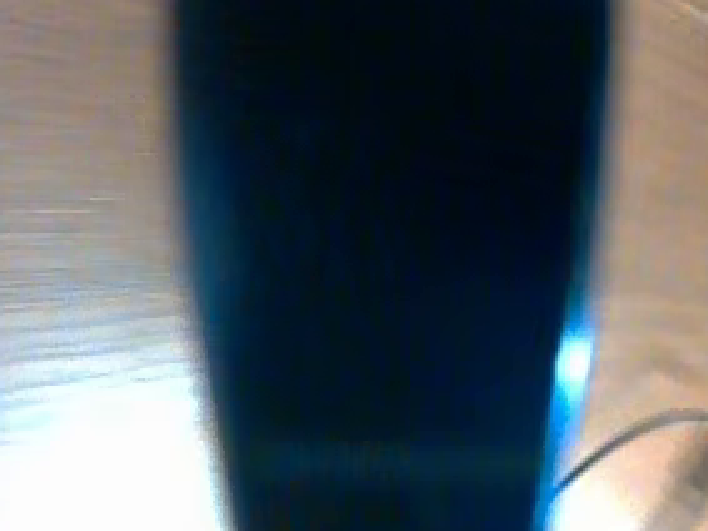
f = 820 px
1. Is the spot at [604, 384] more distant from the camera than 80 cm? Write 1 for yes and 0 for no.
0
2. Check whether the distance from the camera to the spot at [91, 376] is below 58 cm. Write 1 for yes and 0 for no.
1
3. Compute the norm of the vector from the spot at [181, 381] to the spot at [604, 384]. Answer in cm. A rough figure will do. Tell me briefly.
Between the spot at [181, 381] and the spot at [604, 384], the distance is 26 cm.
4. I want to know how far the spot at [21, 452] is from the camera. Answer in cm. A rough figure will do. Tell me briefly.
Along the camera's viewing axis, the spot at [21, 452] is 23 cm out.
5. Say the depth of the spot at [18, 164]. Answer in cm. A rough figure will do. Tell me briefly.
The distance between the lens and the spot at [18, 164] is 20 cm.
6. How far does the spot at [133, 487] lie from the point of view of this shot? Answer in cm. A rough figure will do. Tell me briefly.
In this image, the depth of the spot at [133, 487] is roughly 26 cm.
